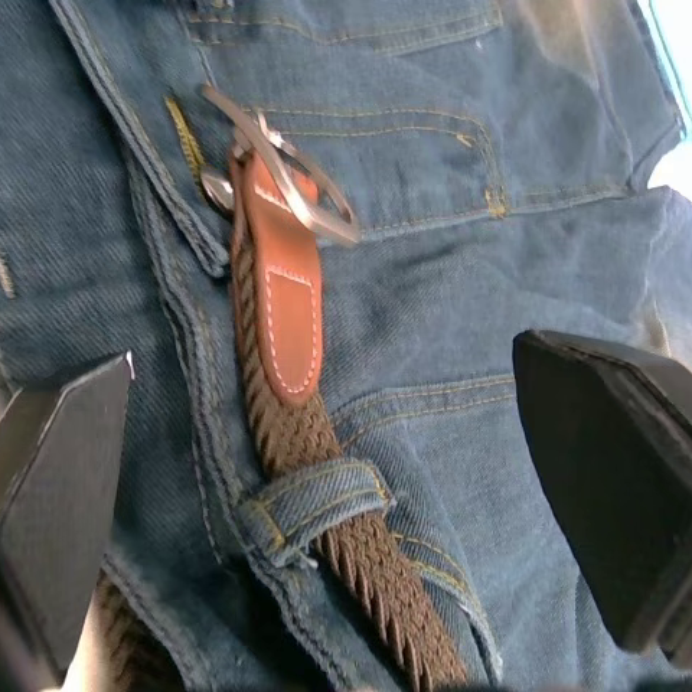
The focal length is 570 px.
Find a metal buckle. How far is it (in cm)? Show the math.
Pixel: (254, 133)
Opposite edges: (204, 85), (357, 242)
Span in pixels = sqrt((357 - 204)**2 + (242 - 85)**2) = 219 px
Physical span ~ 5.6 cm
Depth = focal length * physical span / span in pixels = 570 * 5.6 / 219 = 14.6 cm
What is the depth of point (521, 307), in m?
0.216
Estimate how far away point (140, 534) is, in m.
0.105
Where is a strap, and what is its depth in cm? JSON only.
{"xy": [289, 421], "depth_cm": 12.3}
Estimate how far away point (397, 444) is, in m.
0.159
